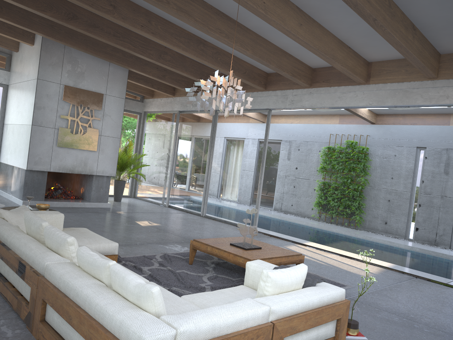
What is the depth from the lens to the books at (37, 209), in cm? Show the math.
Edges: (26, 206), (48, 208)
Real span parallel to the image plane: about 31.8 cm
Apparent span = sqrt((48 - 26)^2 + (208 - 206)^2) = 22 px
Focal length: about 390 px
Distance = focal length * real span / apparent span = 390 * 31.8 / 22 = 563.7 cm
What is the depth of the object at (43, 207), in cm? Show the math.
Edges: (36, 206), (49, 206)
Real span parallel to the image plane: about 18.7 cm
Apparent span = 49 - 36 = 13 px
Distance = focal length * real span / apparent span = 390 * 18.7 / 13 = 561.0 cm
